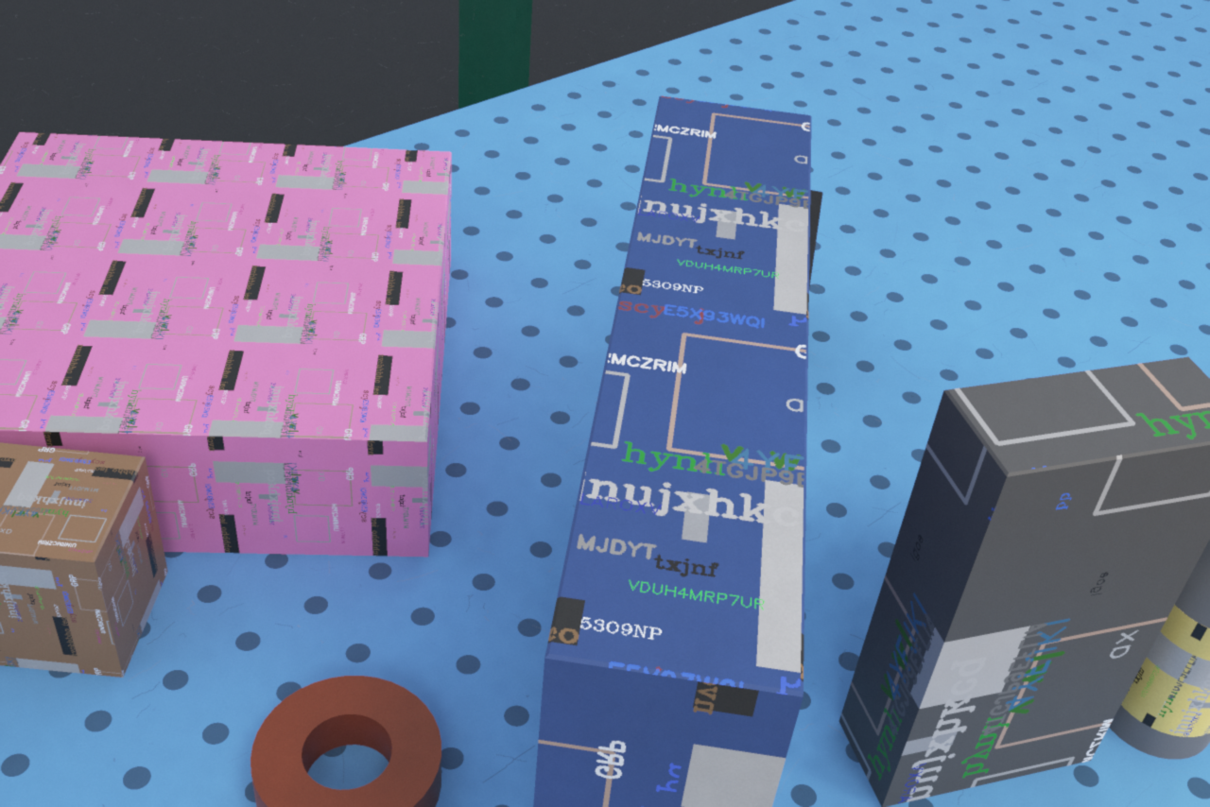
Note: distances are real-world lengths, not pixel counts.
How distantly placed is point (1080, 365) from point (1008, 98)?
0.31m

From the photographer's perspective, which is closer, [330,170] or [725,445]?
[725,445]

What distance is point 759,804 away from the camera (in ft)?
1.03

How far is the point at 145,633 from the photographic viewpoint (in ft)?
1.75

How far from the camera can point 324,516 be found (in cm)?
55.8

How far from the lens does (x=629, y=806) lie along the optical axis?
1.057 feet

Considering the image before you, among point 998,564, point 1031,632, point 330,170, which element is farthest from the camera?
point 330,170

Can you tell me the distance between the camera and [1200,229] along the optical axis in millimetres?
839

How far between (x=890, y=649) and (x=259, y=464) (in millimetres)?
257

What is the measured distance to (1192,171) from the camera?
89.5 cm

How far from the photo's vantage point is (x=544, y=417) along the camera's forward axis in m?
0.65

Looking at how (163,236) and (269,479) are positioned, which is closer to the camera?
(269,479)

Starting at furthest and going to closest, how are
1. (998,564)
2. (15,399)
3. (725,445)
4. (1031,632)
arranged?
(15,399), (1031,632), (998,564), (725,445)

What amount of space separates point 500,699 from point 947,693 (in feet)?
0.57

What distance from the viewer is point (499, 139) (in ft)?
2.81

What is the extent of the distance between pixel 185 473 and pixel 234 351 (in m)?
0.06

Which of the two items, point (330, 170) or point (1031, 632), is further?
point (330, 170)

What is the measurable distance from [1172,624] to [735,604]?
0.26 meters

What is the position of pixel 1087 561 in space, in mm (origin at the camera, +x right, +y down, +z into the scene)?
(155, 51, 429)

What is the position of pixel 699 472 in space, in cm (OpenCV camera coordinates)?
(2.4, 1.7, 33.8)

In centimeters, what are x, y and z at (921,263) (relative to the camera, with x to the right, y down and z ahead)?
(18.6, -8.3, 78.4)

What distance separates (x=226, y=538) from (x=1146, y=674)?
374 millimetres

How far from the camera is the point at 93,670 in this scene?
51.5 centimetres
